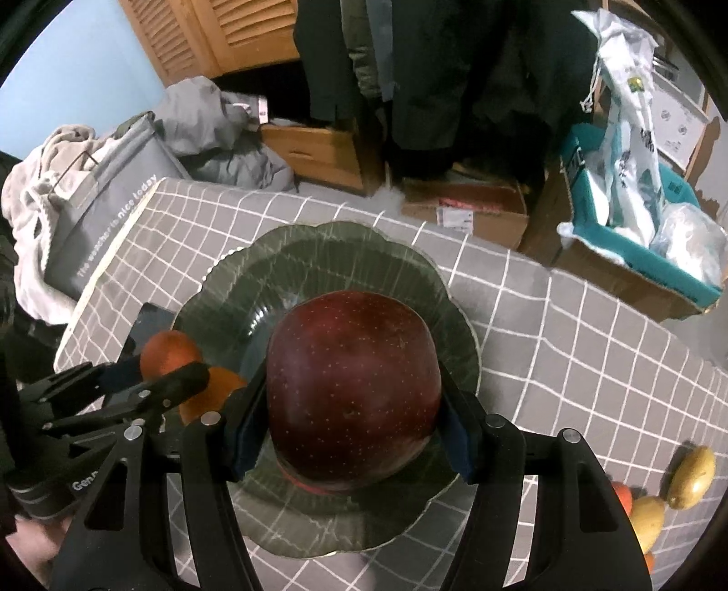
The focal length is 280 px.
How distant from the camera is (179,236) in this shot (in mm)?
323

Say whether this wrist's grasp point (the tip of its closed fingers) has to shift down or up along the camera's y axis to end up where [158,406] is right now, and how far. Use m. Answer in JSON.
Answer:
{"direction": "down", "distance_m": 0.019}

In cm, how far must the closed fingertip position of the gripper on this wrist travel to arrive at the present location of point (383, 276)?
10.3

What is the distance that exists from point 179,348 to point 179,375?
2.3 cm

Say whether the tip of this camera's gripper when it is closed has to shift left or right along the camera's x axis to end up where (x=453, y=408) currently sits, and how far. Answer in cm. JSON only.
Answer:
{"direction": "right", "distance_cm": 3.1}

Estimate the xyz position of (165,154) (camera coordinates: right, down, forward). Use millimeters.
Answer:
(-341, -255, 382)

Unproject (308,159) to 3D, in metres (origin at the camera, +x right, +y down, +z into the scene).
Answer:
(-0.124, -0.384, 0.728)

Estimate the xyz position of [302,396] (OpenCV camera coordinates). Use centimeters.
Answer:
(-1.4, 2.9, 7.5)

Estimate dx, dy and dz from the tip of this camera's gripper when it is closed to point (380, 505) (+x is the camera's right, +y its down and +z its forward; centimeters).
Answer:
(1.8, 11.0, 2.5)

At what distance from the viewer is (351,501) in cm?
16.2

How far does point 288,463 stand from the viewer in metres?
0.08

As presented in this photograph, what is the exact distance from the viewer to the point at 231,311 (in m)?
0.25

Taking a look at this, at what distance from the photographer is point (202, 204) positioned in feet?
1.06

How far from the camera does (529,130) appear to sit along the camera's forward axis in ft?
1.08

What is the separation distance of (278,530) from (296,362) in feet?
0.63

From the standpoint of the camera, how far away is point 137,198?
36.7 cm

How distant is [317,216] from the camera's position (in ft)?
0.88

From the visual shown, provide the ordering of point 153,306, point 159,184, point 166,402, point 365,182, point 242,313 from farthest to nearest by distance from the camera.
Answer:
point 365,182
point 159,184
point 153,306
point 242,313
point 166,402

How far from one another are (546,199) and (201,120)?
2.497ft

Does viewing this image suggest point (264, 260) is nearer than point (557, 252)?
Yes

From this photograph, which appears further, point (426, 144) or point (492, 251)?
point (426, 144)

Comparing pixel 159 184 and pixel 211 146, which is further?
pixel 211 146

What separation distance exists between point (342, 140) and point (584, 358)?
647mm

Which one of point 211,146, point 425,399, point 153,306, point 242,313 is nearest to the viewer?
point 425,399

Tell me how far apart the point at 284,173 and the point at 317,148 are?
0.15 meters

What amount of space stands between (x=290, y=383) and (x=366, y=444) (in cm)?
2.9

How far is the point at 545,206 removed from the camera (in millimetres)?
398
